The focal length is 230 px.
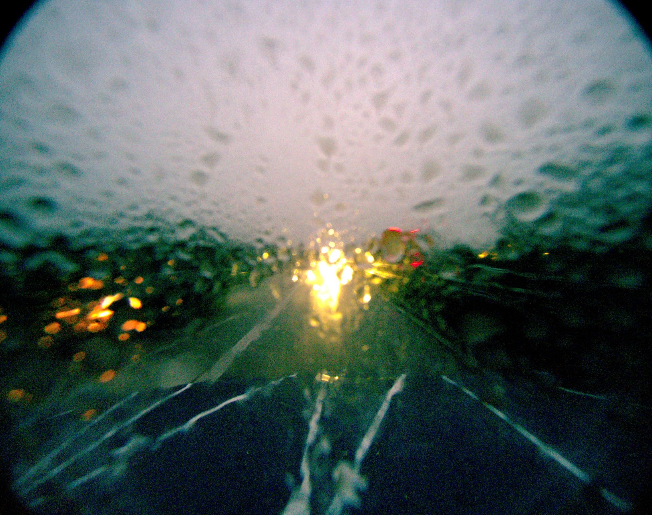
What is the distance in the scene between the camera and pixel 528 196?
43.0 m

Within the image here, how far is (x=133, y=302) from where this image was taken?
5582mm

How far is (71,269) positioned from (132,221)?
420cm

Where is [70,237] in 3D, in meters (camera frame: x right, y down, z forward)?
(-11.51, -1.01, 10.26)

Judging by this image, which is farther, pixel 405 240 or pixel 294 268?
pixel 294 268

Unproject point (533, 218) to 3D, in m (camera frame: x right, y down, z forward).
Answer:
(36.98, -7.48, 41.01)

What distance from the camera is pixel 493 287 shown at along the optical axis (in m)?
4.21

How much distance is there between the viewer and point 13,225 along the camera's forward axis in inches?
482

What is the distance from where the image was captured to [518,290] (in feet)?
12.0

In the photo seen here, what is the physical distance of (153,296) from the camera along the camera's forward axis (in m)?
5.91

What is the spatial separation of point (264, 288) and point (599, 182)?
40.7 m

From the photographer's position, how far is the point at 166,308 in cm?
606

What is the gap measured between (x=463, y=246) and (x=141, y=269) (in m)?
36.0

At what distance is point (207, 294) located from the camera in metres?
7.66

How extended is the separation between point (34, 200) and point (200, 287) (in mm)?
13124

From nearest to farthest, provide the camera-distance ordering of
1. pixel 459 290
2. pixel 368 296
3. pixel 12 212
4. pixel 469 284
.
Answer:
pixel 469 284 → pixel 459 290 → pixel 368 296 → pixel 12 212

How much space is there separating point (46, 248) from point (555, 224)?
68232 millimetres

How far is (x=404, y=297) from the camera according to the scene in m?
8.21

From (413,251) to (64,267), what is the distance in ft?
68.7

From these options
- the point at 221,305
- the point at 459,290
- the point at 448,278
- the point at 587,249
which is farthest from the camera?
the point at 587,249

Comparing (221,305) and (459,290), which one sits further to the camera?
(221,305)

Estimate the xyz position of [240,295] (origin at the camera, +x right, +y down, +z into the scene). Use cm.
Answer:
(-434, 174, 1140)

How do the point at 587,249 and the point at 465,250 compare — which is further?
the point at 465,250
